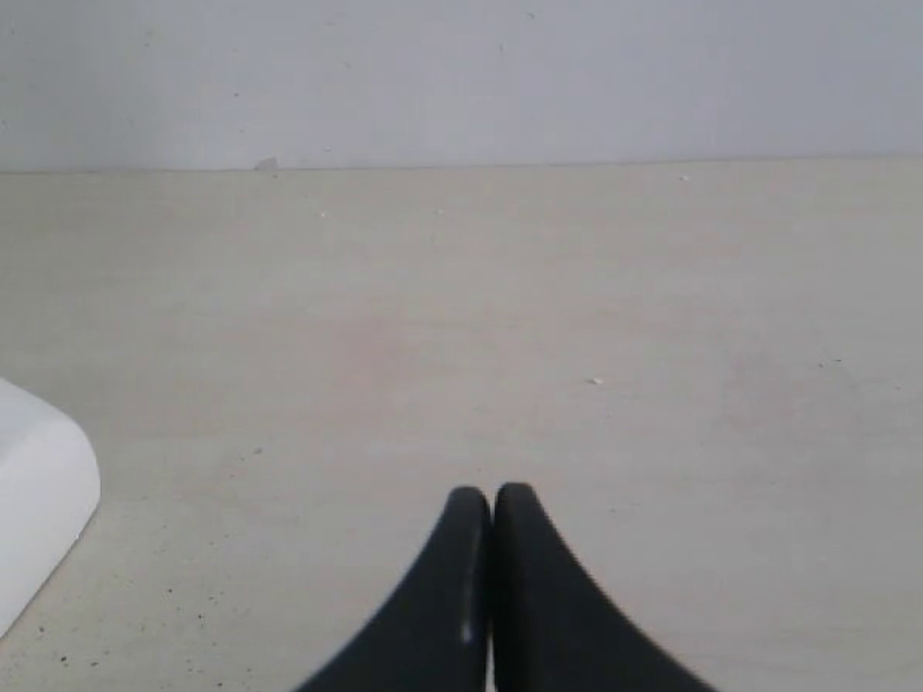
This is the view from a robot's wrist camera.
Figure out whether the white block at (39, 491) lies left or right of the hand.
left
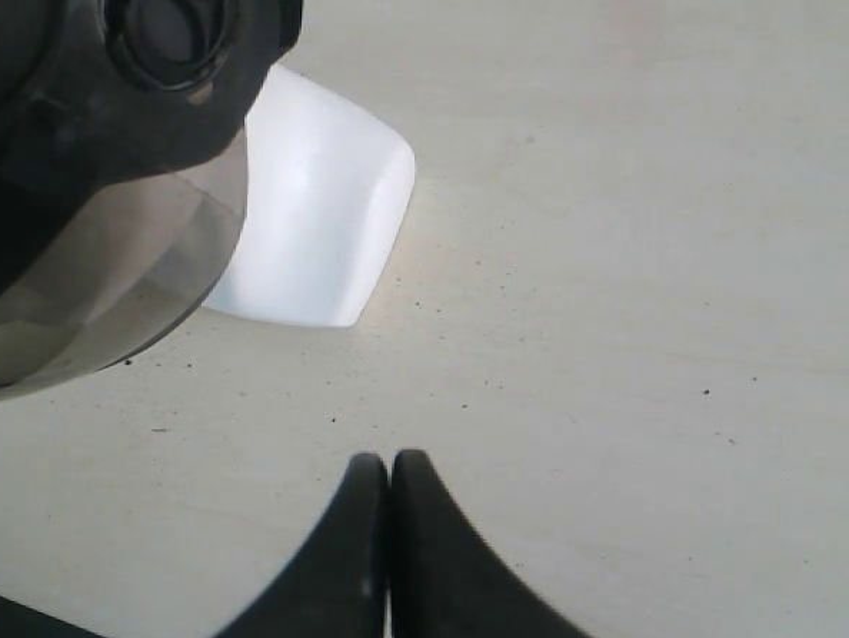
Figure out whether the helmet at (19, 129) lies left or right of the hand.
left
